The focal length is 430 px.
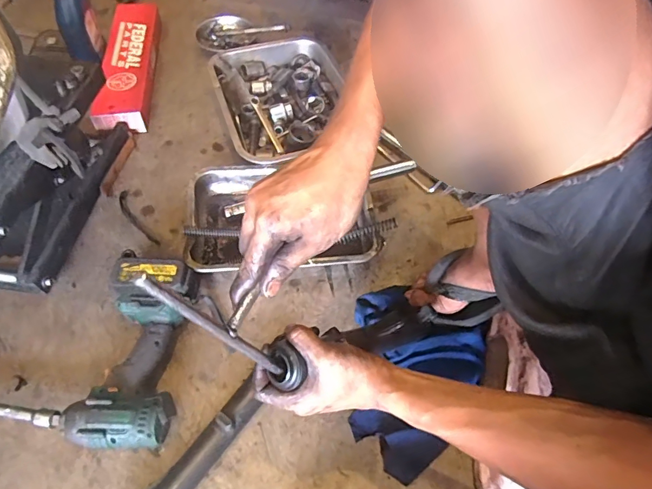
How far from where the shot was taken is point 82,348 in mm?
630

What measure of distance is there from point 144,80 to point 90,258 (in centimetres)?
45.7

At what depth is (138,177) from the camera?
0.84 metres

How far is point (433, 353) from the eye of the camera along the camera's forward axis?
2.018 ft

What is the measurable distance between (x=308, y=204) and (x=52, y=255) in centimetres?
57.4

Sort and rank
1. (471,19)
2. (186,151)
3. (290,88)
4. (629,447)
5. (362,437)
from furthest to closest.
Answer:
(290,88)
(186,151)
(362,437)
(629,447)
(471,19)

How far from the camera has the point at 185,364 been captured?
625 millimetres

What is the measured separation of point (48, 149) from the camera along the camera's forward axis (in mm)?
552

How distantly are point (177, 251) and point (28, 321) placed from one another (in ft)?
0.84

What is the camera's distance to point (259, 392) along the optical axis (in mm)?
400

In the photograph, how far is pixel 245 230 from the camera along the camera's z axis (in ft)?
1.11

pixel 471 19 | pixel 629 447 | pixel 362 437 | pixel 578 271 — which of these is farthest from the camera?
pixel 362 437

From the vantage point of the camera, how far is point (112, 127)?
0.86 m

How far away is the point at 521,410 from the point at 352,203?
0.20 metres

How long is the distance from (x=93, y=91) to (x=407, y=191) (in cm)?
59.4

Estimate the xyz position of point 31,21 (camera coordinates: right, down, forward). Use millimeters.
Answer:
(-829, -625, 1170)

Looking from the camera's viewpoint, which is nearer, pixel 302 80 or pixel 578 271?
pixel 578 271

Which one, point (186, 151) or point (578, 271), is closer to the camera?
point (578, 271)

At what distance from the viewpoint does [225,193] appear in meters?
0.79

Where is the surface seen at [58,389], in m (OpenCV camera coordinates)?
(-0.379, 0.206, 0.592)

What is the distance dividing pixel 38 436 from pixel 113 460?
11.1 cm

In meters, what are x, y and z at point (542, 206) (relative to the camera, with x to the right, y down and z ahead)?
(0.155, -0.027, 0.314)

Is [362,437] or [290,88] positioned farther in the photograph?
[290,88]
